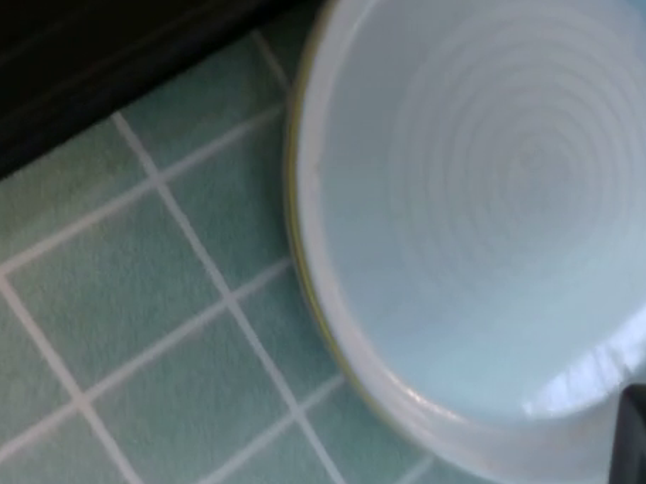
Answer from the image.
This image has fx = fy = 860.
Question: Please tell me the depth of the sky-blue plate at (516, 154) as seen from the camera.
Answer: About 0.290 metres

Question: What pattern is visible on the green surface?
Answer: A grid of pale lines

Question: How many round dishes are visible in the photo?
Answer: One

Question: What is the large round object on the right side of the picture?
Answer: A pale plate or shallow bowl

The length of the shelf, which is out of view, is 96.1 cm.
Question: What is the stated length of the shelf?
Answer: The stated length of the shelf is 96.1 cm.

